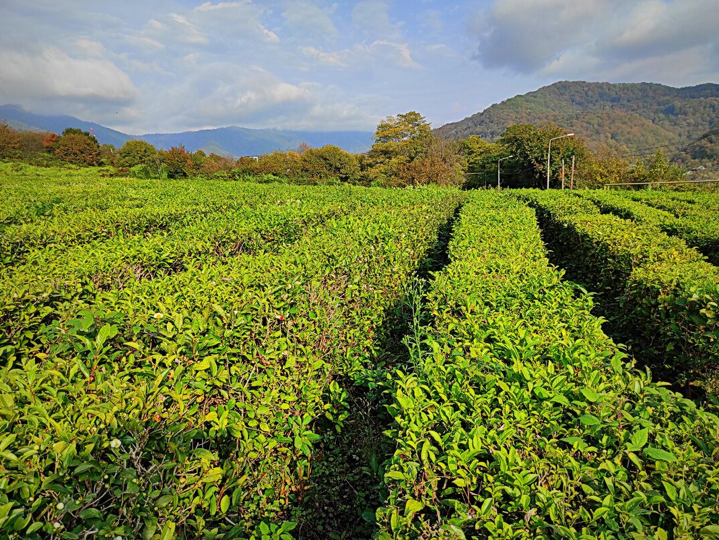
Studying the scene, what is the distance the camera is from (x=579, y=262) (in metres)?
7.89

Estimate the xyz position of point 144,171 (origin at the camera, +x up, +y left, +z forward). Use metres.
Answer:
(9.77, 21.35, 36.10)

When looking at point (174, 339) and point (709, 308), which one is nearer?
point (174, 339)

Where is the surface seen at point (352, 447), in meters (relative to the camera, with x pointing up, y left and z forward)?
(-1.57, 0.06, 3.23)

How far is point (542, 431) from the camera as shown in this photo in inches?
68.6

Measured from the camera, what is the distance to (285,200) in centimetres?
1235

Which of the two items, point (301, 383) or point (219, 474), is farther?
point (301, 383)

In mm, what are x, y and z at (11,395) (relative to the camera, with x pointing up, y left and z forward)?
(-521, 1452, 1516)

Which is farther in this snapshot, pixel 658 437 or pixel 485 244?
pixel 485 244

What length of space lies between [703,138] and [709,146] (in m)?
7.00

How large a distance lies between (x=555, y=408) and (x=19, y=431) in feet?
7.63

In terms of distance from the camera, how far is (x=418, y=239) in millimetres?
7016

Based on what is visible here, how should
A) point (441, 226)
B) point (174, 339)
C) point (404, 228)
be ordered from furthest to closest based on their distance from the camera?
1. point (441, 226)
2. point (404, 228)
3. point (174, 339)

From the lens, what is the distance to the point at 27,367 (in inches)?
67.7

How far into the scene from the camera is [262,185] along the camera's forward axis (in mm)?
26569

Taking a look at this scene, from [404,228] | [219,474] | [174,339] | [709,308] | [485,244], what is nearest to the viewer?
[219,474]

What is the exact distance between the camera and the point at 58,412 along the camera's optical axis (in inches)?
61.5

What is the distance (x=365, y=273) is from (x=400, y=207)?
5.14 meters

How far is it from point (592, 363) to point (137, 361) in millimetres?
2771

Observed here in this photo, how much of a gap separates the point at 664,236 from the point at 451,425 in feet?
23.1

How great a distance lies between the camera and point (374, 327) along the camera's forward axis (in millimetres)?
4563

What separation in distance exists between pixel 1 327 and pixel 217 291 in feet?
4.66

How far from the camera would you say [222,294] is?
112 inches
